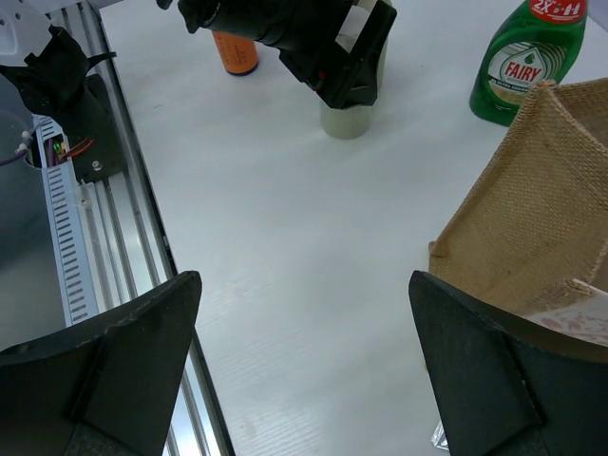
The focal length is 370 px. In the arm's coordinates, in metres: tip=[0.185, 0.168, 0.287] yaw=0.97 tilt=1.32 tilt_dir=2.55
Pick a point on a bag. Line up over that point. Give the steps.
Bag: pixel (526, 233)
Spot straight below the gripper: (322, 360)
Offset right in the image ≈ 0.153 m
Offset up in the image ≈ 0.065 m
Image right, in the arm's axes = (cos(yaw), sin(yaw)) = (cos(0.97), sin(0.97)) = (0.565, 0.825)
Image up, in the arm's axes = (-sin(yaw), cos(yaw)) = (-0.825, 0.565)
Move = offset right × image right + offset up × image up = 0.153 × (0.565, 0.825) + 0.065 × (-0.825, 0.565) = (0.033, 0.163) m
New position = tip + move = (0.185, 0.168) + (0.033, 0.163) = (0.218, 0.331) m
Length of the move = √(0.033² + 0.163²) = 0.166 m
Lined up to begin with (within 0.02 m)? 0.166 ≥ 0.02, so no
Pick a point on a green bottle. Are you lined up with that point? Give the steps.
Green bottle: pixel (535, 47)
Spot straight below the gripper: (322, 360)
Offset right in the image ≈ 0.240 m
Offset up in the image ≈ 0.300 m
Image right, in the arm's axes = (cos(yaw), sin(yaw)) = (cos(0.97), sin(0.97)) = (0.565, 0.825)
Image up, in the arm's axes = (-sin(yaw), cos(yaw)) = (-0.825, 0.565)
Move = offset right × image right + offset up × image up = 0.240 × (0.565, 0.825) + 0.300 × (-0.825, 0.565) = (-0.112, 0.367) m
New position = tip + move = (0.185, 0.168) + (-0.112, 0.367) = (0.073, 0.535) m
Length of the move = √((-0.112)² + 0.367²) = 0.384 m
Lined up (within 0.02 m)? 0.384 ≥ 0.02, so no
